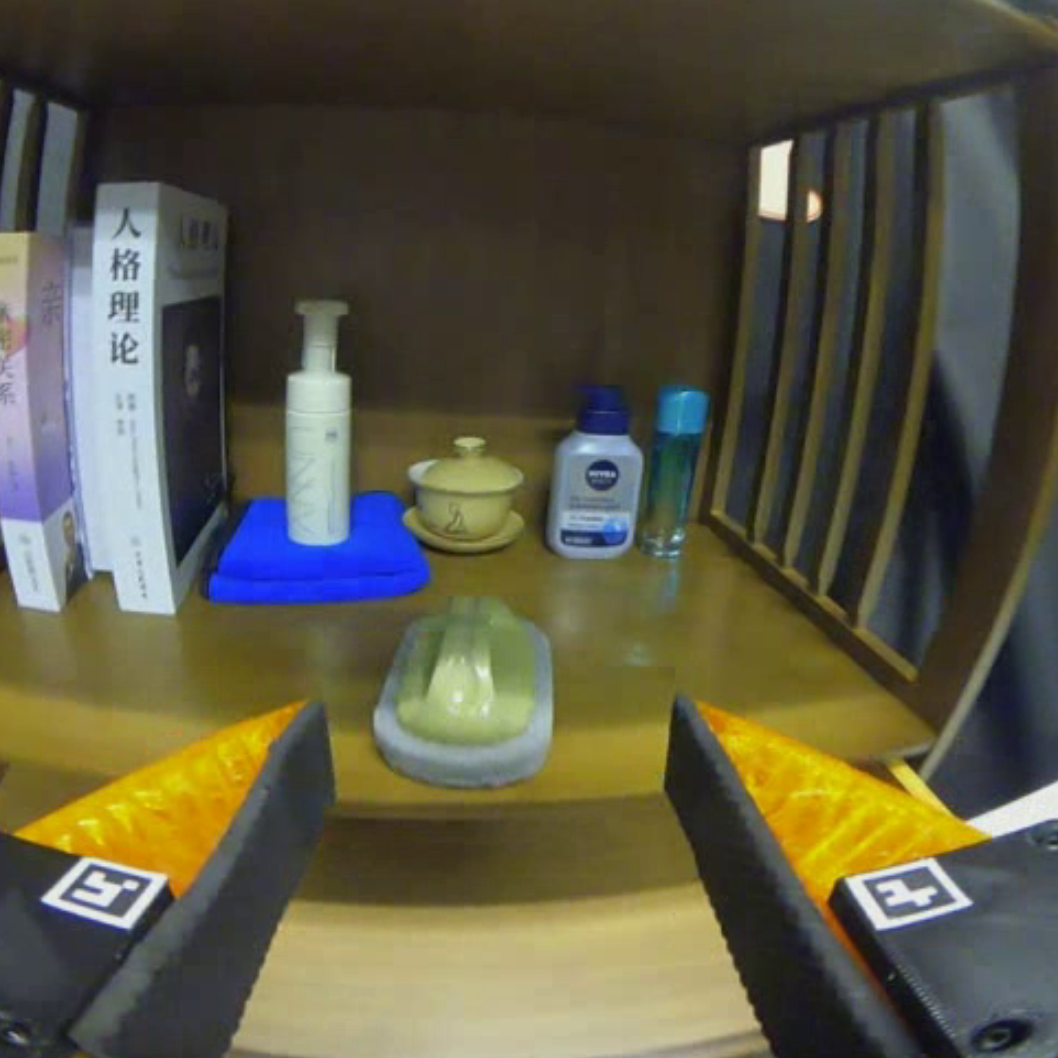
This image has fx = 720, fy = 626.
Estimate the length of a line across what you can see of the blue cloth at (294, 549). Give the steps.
Real size ~ 12.2 cm
Edge pixels: (223, 553), (419, 544)
Size in pixels = sqrt((419 - 223)**2 + (553 - 544)**2) = 196 px
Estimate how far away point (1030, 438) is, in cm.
24.5
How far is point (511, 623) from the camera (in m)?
0.320
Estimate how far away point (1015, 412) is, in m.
0.255
